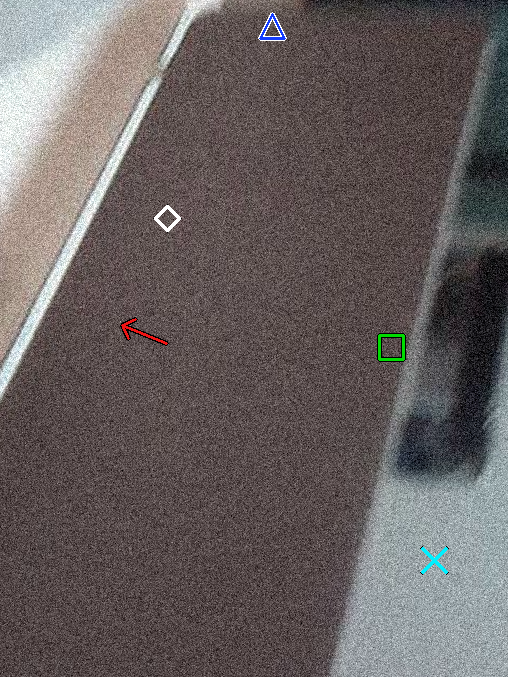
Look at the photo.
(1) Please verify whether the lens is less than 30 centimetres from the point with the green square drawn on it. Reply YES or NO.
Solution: NO
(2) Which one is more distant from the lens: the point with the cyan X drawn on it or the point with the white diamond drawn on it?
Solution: point with the cyan X drawn on it
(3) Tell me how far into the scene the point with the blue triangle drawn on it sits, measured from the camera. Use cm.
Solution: 99.5
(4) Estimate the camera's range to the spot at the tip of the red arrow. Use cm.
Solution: 84.0
